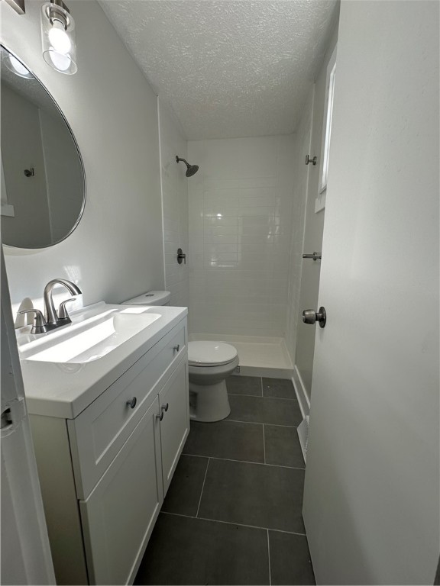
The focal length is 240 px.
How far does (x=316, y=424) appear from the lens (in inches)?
34.0

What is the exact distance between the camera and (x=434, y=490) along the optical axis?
0.30 m

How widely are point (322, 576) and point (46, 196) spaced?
165cm

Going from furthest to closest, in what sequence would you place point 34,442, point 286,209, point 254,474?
point 286,209 > point 254,474 > point 34,442

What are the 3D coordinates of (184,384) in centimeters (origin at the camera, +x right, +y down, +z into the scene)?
(-19, 50, 129)

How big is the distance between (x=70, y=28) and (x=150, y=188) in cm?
98

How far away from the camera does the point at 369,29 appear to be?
503 millimetres

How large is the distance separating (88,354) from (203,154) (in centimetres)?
257

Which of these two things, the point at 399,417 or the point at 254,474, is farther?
the point at 254,474

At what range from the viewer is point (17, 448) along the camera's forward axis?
0.91 feet

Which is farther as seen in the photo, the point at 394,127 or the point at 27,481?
the point at 394,127

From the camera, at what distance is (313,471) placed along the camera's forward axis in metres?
0.87

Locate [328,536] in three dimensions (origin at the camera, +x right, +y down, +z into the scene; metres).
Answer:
(0.32, 0.72, 0.70)

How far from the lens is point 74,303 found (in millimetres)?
1102

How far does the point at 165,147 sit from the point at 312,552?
266cm

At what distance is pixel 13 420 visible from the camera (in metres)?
0.27

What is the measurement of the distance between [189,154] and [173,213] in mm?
904

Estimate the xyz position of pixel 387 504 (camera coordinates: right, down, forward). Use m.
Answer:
(0.29, 0.36, 0.41)

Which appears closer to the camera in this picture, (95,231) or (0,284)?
(0,284)

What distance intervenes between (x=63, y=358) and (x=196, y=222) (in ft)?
7.56

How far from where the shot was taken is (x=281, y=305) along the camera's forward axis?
2.84 meters

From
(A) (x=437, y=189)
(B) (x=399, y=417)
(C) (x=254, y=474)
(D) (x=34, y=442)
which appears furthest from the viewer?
(C) (x=254, y=474)

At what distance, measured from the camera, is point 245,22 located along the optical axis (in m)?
1.26
